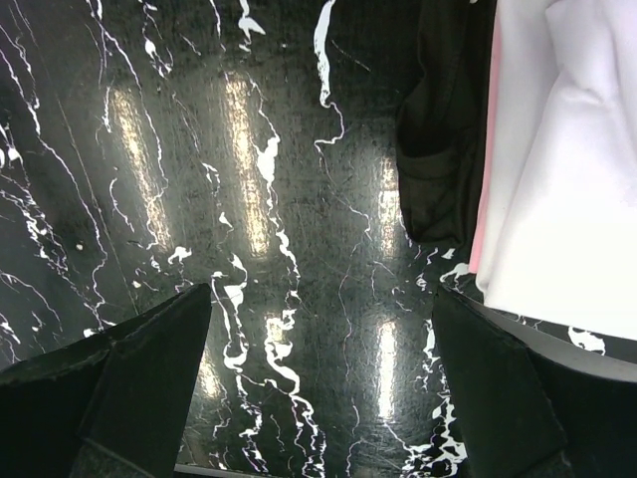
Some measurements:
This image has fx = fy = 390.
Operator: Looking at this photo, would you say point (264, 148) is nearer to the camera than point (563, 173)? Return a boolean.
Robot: false
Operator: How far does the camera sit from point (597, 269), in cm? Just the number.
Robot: 18.0
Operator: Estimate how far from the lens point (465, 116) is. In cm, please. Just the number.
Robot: 19.0
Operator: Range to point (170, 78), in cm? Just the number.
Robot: 21.2
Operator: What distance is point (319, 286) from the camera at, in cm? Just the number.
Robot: 27.0
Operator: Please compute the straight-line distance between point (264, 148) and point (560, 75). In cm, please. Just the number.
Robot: 14.7
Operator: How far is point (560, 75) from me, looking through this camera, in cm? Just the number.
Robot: 13.8
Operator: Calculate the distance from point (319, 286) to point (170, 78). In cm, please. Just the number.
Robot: 15.6
